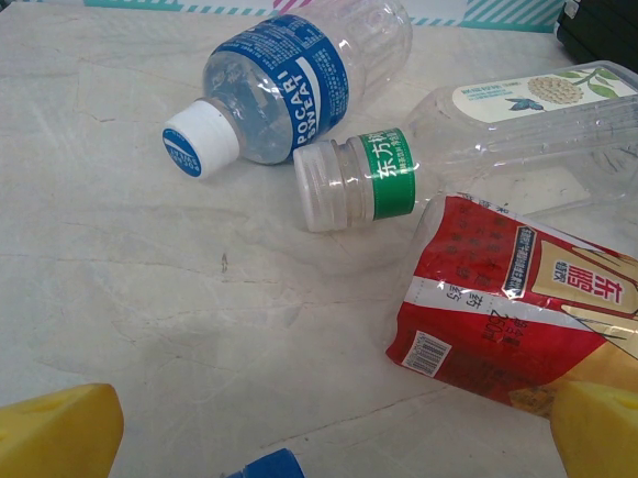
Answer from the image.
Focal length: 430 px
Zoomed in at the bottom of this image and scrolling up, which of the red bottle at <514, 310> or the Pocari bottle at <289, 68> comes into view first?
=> The red bottle
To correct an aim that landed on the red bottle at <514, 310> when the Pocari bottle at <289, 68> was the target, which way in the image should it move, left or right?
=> Left
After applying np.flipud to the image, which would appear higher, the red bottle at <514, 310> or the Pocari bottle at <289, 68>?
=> The red bottle
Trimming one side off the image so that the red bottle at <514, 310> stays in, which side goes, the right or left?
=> Left
